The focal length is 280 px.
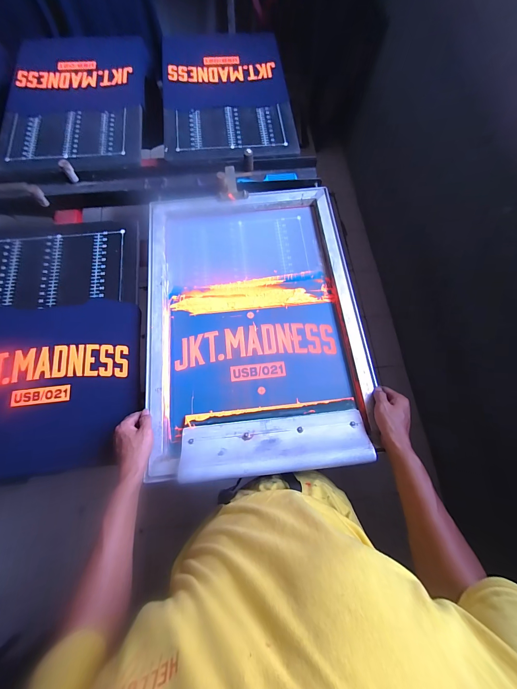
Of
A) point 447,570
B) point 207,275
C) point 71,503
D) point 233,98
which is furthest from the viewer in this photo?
point 71,503

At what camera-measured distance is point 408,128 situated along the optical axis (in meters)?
1.267

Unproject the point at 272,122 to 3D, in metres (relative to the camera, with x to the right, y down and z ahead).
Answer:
(0.042, -0.665, 0.833)

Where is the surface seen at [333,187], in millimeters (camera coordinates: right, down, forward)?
(494, -1035, 1828)

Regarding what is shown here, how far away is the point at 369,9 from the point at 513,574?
8.083ft

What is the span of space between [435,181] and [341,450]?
1.239 metres

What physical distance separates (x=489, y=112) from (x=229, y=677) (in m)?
1.425

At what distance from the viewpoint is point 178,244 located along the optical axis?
69.1cm

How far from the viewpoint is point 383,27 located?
1.271 metres

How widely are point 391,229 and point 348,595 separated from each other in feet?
5.327

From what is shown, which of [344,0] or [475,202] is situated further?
[344,0]

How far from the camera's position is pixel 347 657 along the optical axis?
0.184 meters

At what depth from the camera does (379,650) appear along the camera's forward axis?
18.8 cm

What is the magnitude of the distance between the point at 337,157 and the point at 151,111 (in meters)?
1.205

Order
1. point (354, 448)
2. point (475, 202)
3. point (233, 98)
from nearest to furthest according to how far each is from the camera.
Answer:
point (354, 448) < point (233, 98) < point (475, 202)

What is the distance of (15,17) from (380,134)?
5.470ft

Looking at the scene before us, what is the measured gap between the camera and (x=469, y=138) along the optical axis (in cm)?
98.3

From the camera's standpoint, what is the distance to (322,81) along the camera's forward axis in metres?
1.596

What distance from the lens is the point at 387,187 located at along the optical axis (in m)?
1.450

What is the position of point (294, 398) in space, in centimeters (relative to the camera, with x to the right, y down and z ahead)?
(7.4, 11.2, 57.9)

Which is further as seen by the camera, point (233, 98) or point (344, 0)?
point (344, 0)

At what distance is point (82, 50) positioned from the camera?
908 millimetres

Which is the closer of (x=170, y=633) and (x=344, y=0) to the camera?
(x=170, y=633)
